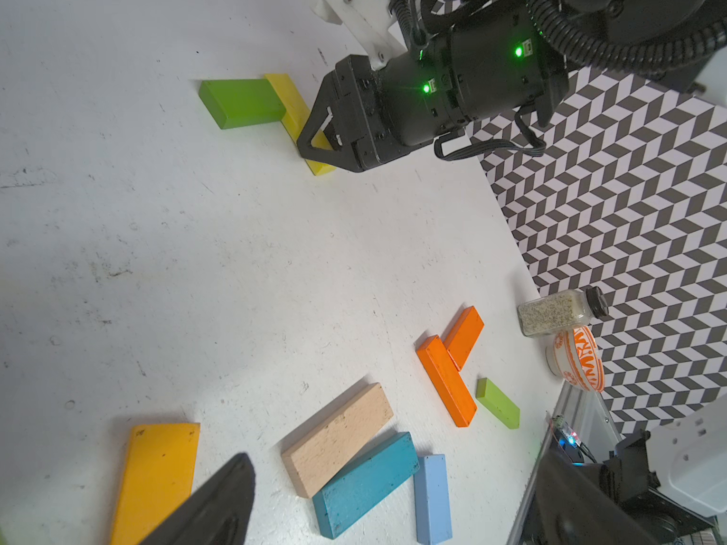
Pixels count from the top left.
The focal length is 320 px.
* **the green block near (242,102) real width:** 0.038 meters
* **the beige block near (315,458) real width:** 0.034 meters
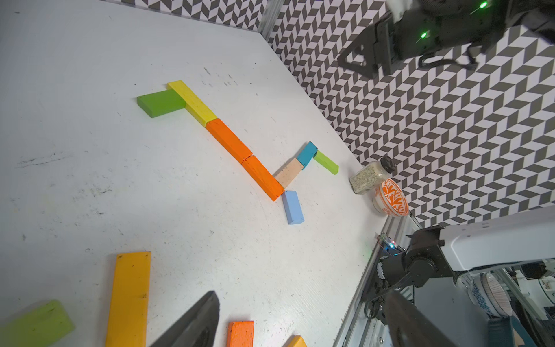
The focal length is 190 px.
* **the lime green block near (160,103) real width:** 0.038 meters
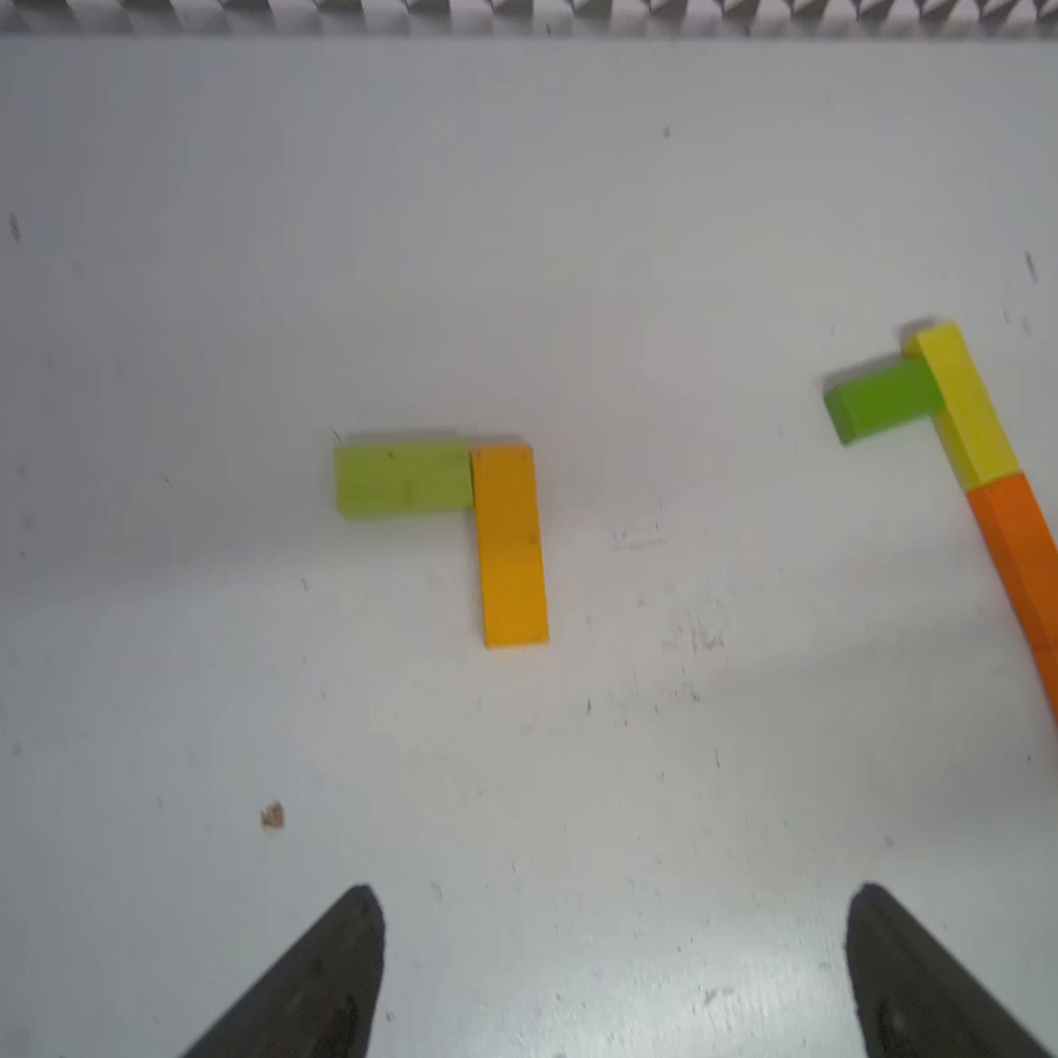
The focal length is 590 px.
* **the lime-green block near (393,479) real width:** 0.032 meters
